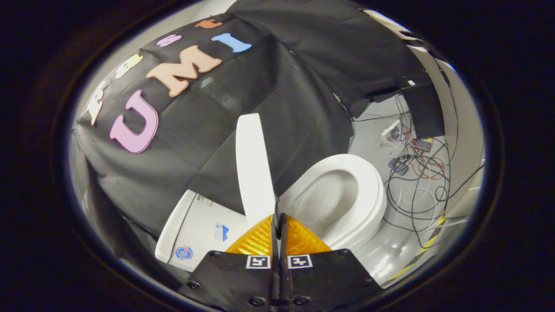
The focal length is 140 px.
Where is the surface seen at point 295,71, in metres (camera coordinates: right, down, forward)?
(0.098, -0.718, 0.791)

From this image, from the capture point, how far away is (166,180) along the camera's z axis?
0.506 metres

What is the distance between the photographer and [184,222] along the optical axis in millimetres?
287

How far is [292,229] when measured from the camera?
0.107m

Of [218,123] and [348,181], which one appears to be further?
[218,123]

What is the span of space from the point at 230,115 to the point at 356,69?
109.2 cm

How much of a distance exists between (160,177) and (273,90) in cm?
80.7

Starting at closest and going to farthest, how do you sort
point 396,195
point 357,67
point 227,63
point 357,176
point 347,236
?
1. point 347,236
2. point 357,176
3. point 396,195
4. point 227,63
5. point 357,67

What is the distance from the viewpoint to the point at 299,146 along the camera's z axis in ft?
2.653

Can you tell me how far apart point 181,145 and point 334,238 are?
2.289 feet

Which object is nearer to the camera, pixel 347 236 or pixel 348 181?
pixel 347 236

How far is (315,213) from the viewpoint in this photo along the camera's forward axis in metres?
0.468

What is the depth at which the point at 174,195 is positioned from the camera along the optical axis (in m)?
0.523

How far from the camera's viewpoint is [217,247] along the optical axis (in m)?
0.293

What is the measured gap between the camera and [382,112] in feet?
2.998

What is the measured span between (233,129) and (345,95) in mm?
1019

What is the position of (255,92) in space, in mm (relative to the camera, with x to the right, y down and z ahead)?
(-137, -432, 680)

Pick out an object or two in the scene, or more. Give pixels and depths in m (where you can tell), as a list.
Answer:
- white plastic toilet lid (252,166)
- white tank (195,225): 0.307 m
